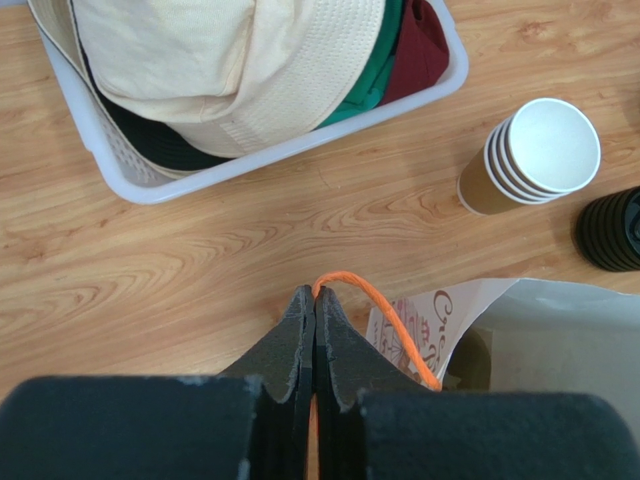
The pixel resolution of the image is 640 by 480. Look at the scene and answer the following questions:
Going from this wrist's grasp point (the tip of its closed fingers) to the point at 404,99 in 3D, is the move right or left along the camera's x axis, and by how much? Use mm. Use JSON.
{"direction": "right", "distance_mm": 78}

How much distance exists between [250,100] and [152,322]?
235mm

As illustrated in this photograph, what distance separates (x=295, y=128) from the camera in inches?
15.28

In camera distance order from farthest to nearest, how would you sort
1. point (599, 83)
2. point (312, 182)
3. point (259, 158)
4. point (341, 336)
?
point (599, 83) > point (312, 182) > point (259, 158) > point (341, 336)

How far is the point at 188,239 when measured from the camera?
0.446 meters

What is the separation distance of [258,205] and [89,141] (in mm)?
174

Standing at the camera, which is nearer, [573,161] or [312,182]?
[573,161]

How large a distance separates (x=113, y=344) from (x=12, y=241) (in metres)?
0.144

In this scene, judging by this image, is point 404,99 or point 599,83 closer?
point 404,99

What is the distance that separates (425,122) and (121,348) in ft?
1.352

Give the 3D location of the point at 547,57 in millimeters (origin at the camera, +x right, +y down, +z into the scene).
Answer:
(295, -238, 562)

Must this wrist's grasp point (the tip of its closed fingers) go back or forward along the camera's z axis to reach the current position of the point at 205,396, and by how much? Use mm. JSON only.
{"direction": "back", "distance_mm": 117}

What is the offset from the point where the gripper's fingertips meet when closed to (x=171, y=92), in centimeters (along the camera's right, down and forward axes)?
(-10.8, -12.9, 16.8)

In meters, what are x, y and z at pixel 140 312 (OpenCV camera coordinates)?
(-0.177, 0.071, 0.424)

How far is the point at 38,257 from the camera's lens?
42.0 centimetres

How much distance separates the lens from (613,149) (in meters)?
0.547

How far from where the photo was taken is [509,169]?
383mm

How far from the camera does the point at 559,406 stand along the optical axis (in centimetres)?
3.1

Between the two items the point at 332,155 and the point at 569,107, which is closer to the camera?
the point at 569,107

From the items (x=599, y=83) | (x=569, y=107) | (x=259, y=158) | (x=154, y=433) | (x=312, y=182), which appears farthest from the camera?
(x=599, y=83)

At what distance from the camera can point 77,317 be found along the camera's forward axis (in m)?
0.414

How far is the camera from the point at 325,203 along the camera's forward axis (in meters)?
0.476

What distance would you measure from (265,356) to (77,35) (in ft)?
1.160

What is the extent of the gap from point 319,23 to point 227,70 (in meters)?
0.078

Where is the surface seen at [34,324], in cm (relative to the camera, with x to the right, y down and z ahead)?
(-27.3, 8.1, 40.7)

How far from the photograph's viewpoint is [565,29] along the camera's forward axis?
0.576 meters

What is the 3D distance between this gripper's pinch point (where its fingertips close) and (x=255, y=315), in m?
0.303
